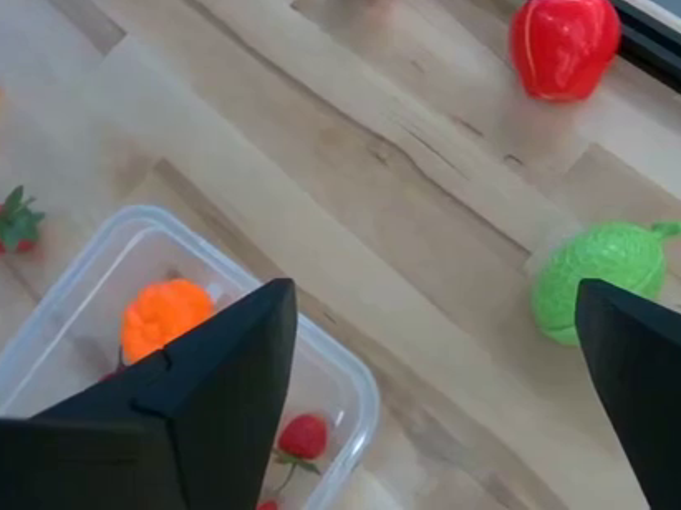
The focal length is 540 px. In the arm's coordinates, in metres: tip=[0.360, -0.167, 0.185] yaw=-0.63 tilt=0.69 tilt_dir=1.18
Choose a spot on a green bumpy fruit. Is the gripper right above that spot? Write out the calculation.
Green bumpy fruit: pixel (613, 254)
Going straight down, the gripper lands at: (488, 353)
Gap right in the image ≈ 0.062 m
Gap up in the image ≈ 0.044 m
Image right, in the arm's axes = (cos(yaw), sin(yaw)) = (cos(-0.63), sin(-0.63)) = (0.808, -0.589)
Image up, in the arm's axes = (-sin(yaw), cos(yaw)) = (0.589, 0.808)
Move = gap right × image right + gap up × image up = 0.062 × (0.808, -0.589) + 0.044 × (0.589, 0.808) = (0.076, -0.001) m
New position = tip + move = (0.360, -0.167) + (0.076, -0.001) = (0.436, -0.168) m
Length of the move = √(0.076² + (-0.001)²) = 0.076 m
Lined up (within 0.02 m)? 0.076 ≥ 0.02, so no
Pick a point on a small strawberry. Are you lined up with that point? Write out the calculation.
Small strawberry: pixel (7, 221)
Going straight down, the gripper lands at: (488, 353)
Gap right in the image ≈ -0.292 m
Gap up in the image ≈ 0.079 m
Image right, in the arm's axes = (cos(yaw), sin(yaw)) = (cos(-0.63), sin(-0.63)) = (0.808, -0.589)
Image up, in the arm's axes = (-sin(yaw), cos(yaw)) = (0.589, 0.808)
Move = gap right × image right + gap up × image up = -0.292 × (0.808, -0.589) + 0.079 × (0.589, 0.808) = (-0.189, 0.236) m
New position = tip + move = (0.360, -0.167) + (-0.189, 0.236) = (0.171, 0.069) m
Length of the move = √((-0.189)² + 0.236²) = 0.302 m
Lined up (within 0.02 m)? 0.302 ≥ 0.02, so no
